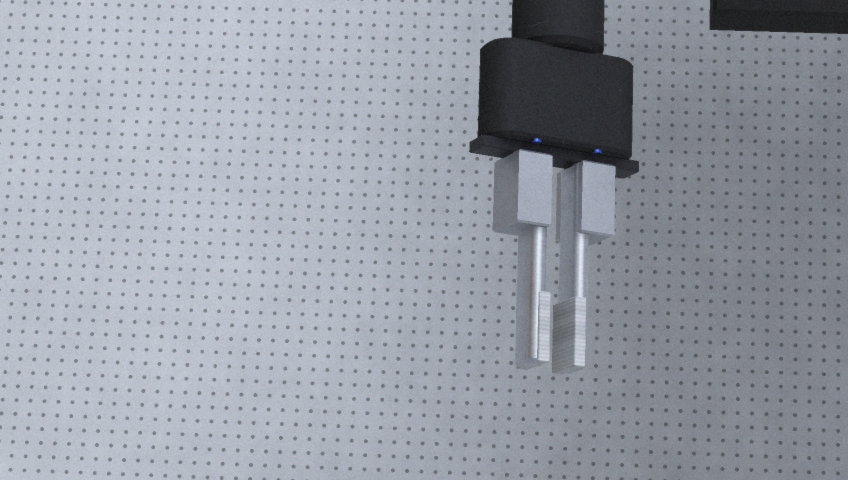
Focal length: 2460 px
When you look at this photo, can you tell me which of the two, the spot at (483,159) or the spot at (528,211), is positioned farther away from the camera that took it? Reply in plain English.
The spot at (483,159) is further away.

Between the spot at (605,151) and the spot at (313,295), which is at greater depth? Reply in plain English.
The spot at (313,295) is further away.

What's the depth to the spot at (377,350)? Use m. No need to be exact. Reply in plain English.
I'd say 1.9 m.

